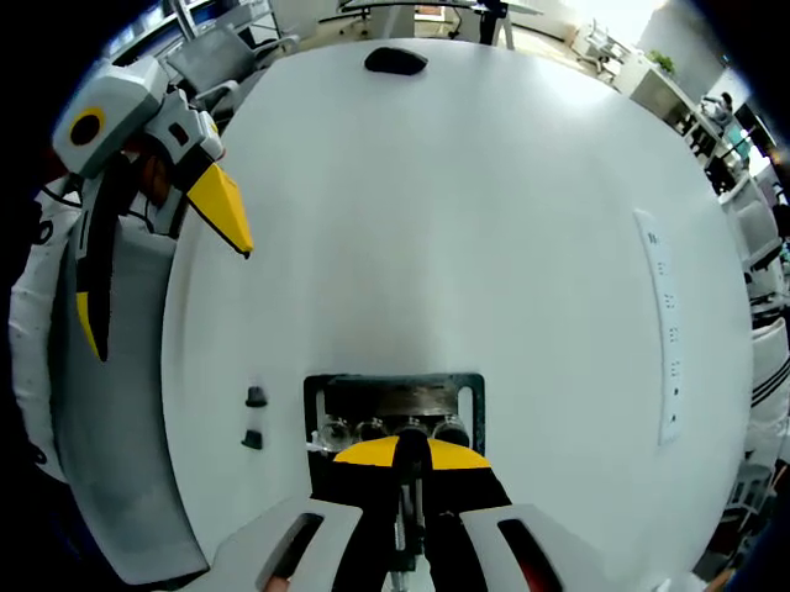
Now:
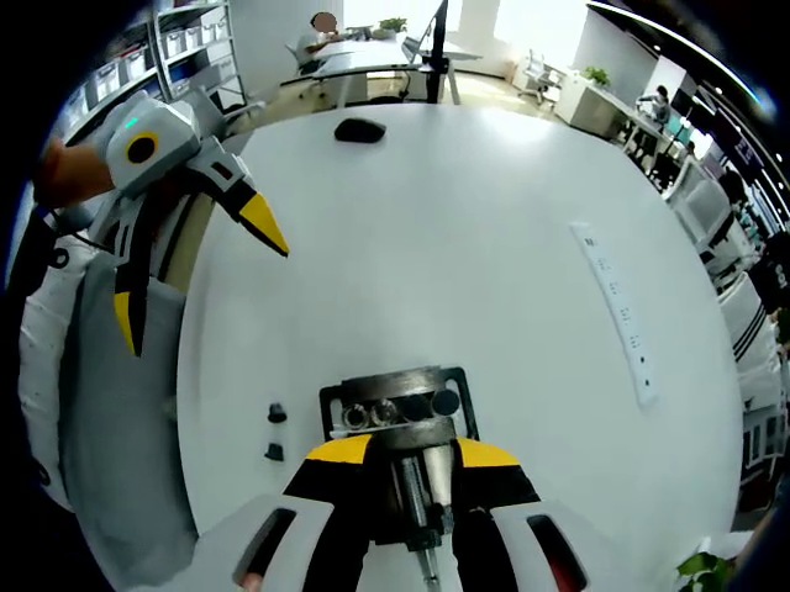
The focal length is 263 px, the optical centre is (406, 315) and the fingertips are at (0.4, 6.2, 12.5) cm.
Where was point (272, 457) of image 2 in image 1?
[249, 445]
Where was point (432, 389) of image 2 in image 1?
[441, 412]
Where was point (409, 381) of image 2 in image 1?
[413, 399]
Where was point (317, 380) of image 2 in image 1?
[305, 367]
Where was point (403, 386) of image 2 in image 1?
[402, 404]
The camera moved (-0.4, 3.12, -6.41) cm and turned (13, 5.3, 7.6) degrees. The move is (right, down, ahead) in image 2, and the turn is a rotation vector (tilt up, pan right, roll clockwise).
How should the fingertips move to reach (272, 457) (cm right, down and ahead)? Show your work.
Same point in image 1: (249, 445)
Lens distortion: too large to triangulate
Depth by eye ≈ 19.3 cm
Right of the camera ≈ -12.3 cm
Down from the camera ≈ 13.1 cm
From the fingertips = (right, down, depth) − fingertips = (-12.3, 13.1, 19.3) − (0.4, 6.2, 12.5) = (-12.7, 6.9, 6.8) cm
Would the fingertips close on that exact spot? no
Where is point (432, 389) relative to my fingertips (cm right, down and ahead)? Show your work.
Same point in image 1: (441, 412)
Lens distortion: small
Corrected for the turn = (441, 412) rotated by (-13, -5.3, -7.6) degrees = (437, 481)
Shift in y = 481 − 389 = 92 px
Pixels from centre = 481 − 315 = 166 px
Depth = (focal length × move down − pixels from centre × move ahead) ÷ shift = (263 × 3.12 − 166 × (-6.41)) ÷ 92 = (820.56 − (-1064.06)) ÷ 92 = 1884.62 ÷ 92 = 20.5 cm
Right of the camera ≈ 2.1 cm
Down from the camera ≈ 5.9 cm
From the fingertips = (right, down, depth) − fingertips = (2.1, 5.9, 20.5) − (0.4, 6.2, 12.5) = (1.7, -0.3, 8.0) cm
Would the fingertips close on that exact spot? no
